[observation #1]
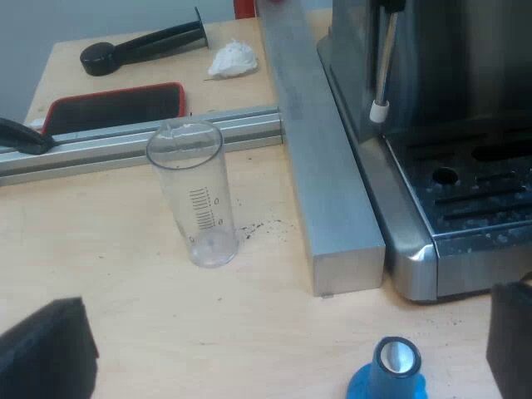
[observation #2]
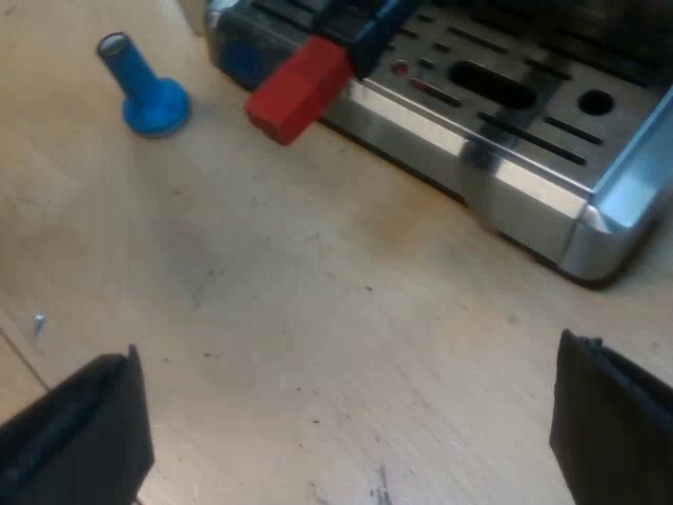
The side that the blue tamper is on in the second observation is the left.
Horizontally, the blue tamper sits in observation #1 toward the right.
